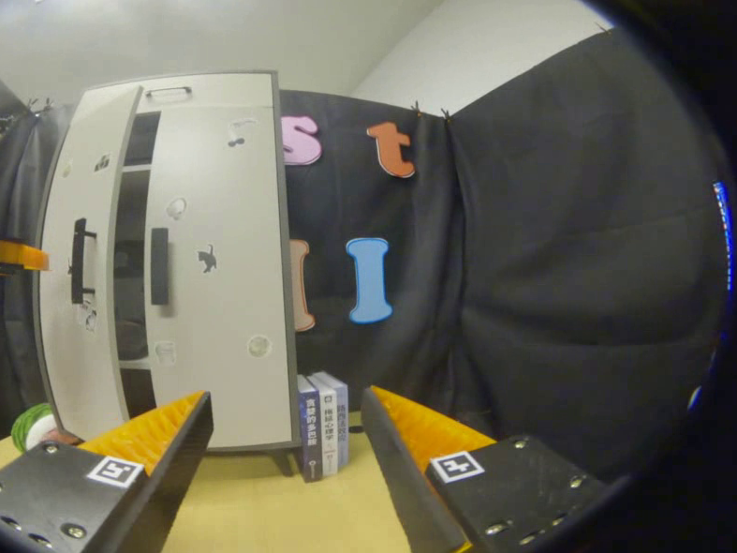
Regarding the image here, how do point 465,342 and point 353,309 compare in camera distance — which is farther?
point 465,342

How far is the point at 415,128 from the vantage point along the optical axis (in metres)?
1.133

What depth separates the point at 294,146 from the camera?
0.894m

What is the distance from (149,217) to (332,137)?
75.9cm

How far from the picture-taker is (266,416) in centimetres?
47.3

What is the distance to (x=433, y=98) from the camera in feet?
4.686

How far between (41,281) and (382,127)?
1.223m

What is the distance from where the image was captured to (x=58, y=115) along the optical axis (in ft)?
1.585

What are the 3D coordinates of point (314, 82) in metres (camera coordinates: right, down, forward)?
(-0.327, -1.887, 2.036)

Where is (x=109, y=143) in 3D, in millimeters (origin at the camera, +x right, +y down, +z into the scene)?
(-410, -260, 307)

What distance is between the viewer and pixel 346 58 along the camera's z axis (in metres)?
1.783

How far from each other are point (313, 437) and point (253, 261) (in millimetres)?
409

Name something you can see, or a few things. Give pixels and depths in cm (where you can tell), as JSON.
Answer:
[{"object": "cabinet", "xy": [170, 253], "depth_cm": 42.8}, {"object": "bench", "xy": [265, 515]}]

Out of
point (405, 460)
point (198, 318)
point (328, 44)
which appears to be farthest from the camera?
point (328, 44)

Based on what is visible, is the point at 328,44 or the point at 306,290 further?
the point at 328,44

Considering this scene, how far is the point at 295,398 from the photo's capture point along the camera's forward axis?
19.59 inches

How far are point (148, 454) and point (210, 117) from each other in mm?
657

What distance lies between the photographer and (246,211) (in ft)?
1.614
